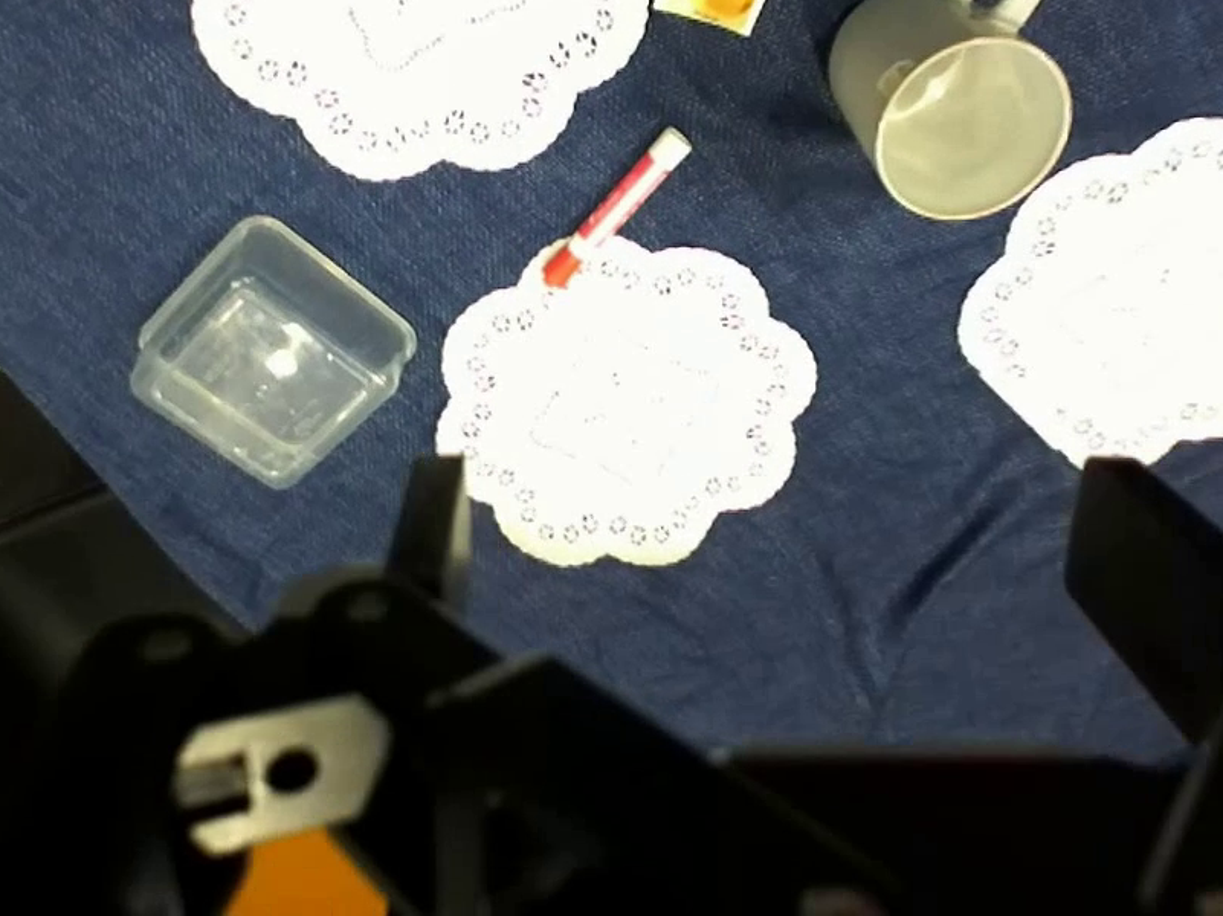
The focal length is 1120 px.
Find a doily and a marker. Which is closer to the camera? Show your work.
Doily: at (626, 412), depth ~ 73.9 cm
Marker: at (611, 208), depth ~ 64.9 cm
Depths: 64.9 < 73.9
Closer: marker
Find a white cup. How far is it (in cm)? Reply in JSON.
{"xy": [893, 57], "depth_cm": 53.5}
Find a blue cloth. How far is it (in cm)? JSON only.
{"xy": [884, 306], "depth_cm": 71.9}
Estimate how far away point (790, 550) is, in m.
0.825
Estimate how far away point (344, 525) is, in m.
0.773
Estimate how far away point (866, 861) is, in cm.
7.5
